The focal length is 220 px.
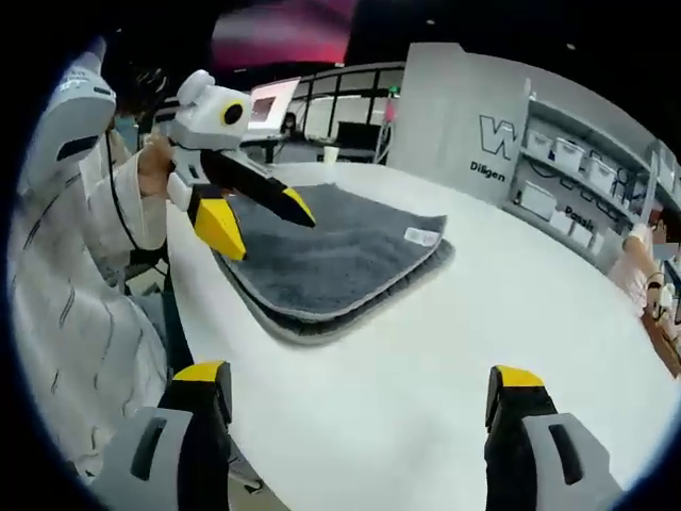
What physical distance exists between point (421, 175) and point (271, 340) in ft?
9.712

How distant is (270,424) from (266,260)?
0.171m

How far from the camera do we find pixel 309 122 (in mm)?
4455

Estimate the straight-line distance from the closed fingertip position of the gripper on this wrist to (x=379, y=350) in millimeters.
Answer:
50

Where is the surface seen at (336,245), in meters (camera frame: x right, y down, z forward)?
(-0.022, -0.024, 0.287)

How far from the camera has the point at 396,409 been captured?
5.15 inches

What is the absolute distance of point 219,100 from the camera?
0.135 meters

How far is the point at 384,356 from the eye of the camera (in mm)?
170

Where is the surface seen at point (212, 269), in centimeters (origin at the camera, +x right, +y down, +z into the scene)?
(-16.3, 0.7, 22.3)

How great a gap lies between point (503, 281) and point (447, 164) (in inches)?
105.31

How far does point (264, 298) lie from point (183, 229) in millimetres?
245

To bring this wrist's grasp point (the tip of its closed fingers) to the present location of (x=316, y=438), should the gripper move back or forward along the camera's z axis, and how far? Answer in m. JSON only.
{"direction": "back", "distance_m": 0.021}

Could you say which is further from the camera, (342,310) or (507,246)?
(507,246)

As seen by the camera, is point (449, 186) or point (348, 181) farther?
point (449, 186)

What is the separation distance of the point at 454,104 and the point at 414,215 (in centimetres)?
274.5

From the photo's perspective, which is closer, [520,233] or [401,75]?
[520,233]

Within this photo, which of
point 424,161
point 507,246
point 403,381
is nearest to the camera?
point 403,381

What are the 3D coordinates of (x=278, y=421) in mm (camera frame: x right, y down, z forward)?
(-48, 99, 111)

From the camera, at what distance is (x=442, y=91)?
206.5 centimetres

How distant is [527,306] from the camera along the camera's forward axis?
25.7 cm

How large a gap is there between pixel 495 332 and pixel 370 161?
3.077 m

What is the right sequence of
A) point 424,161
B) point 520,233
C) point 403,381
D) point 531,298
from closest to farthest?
point 403,381 < point 531,298 < point 520,233 < point 424,161

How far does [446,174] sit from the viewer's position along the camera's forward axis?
251.9 centimetres

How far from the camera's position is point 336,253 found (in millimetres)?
269

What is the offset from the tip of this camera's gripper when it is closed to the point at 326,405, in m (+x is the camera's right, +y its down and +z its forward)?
(-0.030, 0.038, 0.000)

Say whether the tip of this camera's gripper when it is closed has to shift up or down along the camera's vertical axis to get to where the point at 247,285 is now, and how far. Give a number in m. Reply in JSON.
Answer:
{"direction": "up", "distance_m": 0.035}

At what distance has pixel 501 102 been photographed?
171.2 centimetres
